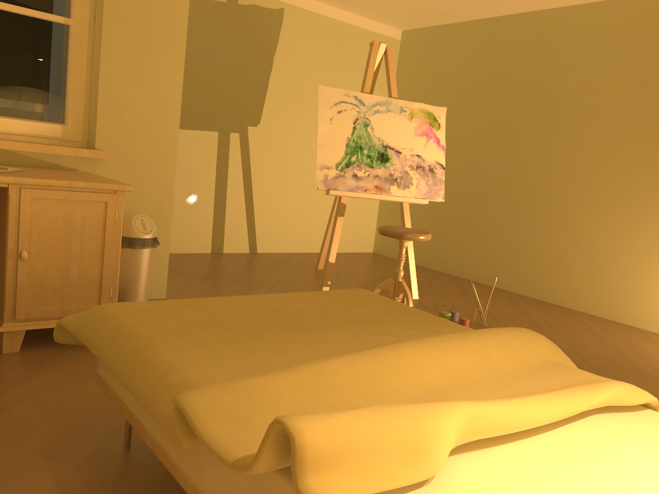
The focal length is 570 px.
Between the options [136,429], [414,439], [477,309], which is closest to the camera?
[414,439]

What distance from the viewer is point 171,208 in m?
3.36

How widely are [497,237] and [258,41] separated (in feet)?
9.03

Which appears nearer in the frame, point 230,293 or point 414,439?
point 414,439

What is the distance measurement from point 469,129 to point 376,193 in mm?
1798

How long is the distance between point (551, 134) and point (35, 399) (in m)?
4.23

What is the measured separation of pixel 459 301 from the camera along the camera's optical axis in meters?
4.36

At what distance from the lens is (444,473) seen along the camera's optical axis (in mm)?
1032

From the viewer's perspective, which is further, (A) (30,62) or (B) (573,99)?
(B) (573,99)

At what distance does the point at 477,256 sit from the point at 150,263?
3227 millimetres

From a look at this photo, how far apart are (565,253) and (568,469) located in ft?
12.6

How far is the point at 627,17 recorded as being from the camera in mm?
4256

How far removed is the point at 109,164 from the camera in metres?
3.10

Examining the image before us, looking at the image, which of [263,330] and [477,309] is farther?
[477,309]

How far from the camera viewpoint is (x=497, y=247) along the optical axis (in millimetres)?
5126

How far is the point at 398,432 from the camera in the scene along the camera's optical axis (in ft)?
3.06

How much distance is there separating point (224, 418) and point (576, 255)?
4139mm

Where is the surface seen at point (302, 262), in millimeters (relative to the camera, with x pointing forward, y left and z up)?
(5242, 251, -139)

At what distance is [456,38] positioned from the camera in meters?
5.49

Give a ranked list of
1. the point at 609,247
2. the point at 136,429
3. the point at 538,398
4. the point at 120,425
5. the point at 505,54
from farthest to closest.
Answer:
the point at 505,54, the point at 609,247, the point at 120,425, the point at 136,429, the point at 538,398

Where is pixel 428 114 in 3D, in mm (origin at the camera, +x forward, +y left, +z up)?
(4270, -739, 989)

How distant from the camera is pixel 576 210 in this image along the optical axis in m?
4.55

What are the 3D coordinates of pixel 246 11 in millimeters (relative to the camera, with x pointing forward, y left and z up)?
(4929, 714, 2032)
